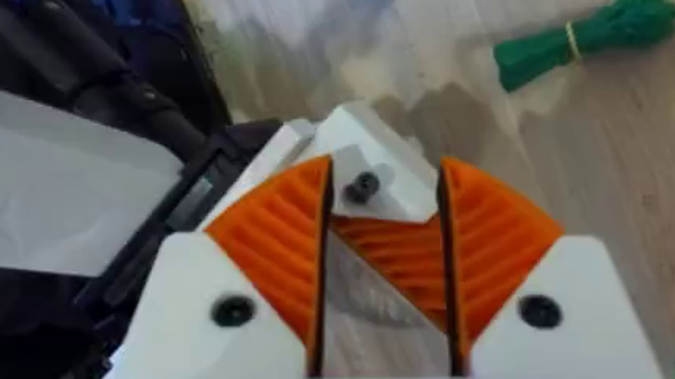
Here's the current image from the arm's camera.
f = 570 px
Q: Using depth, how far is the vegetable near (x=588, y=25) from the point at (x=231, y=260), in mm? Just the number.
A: 260
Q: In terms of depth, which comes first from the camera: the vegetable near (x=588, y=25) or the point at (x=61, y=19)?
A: point at (x=61, y=19)
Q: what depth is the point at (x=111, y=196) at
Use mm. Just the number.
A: 205
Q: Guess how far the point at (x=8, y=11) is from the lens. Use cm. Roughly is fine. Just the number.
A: 24
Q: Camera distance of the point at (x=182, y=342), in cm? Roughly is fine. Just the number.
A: 11
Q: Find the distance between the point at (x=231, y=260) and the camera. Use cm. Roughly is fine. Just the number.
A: 13
